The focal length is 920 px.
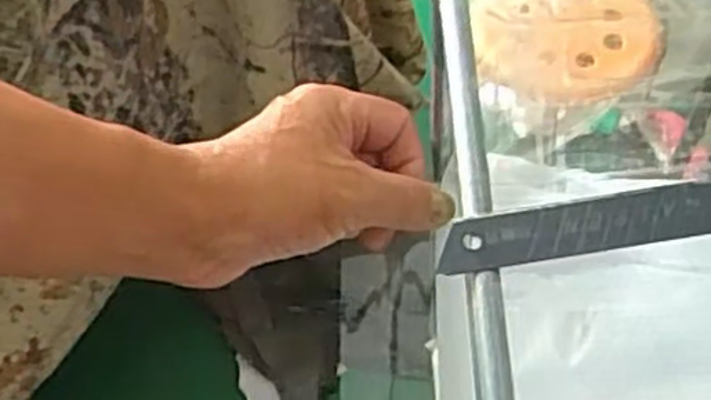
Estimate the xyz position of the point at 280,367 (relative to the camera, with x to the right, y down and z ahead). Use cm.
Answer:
(-9.7, 21.9, 120.4)

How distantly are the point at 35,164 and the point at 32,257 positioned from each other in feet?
0.12

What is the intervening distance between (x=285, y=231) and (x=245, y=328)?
0.87 m

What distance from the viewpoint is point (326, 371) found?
3.948 feet

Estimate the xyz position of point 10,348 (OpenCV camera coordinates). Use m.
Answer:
(-0.365, 0.157, 0.971)

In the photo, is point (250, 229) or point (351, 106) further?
point (351, 106)

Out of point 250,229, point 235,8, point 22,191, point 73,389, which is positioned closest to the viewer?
point 22,191

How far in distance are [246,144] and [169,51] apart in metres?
0.58

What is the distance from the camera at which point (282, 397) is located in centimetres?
119.1

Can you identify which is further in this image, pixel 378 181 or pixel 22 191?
pixel 378 181

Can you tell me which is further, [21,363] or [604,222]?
[21,363]

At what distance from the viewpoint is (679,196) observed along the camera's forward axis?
10.56 inches

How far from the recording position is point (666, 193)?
10.60 inches

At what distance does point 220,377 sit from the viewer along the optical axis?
1.20 meters

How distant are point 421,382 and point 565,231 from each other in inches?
39.23

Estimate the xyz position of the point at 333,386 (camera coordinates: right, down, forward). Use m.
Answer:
(-0.029, 0.242, 1.195)

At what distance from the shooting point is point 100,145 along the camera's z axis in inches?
13.07

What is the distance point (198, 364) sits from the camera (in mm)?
1200

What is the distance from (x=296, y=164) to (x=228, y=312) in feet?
2.86

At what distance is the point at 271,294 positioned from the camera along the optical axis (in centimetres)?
123.0

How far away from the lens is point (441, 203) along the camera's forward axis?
427 mm

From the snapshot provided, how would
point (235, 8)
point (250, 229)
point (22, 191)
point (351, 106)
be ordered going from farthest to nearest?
1. point (235, 8)
2. point (351, 106)
3. point (250, 229)
4. point (22, 191)

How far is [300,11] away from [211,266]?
60.3cm
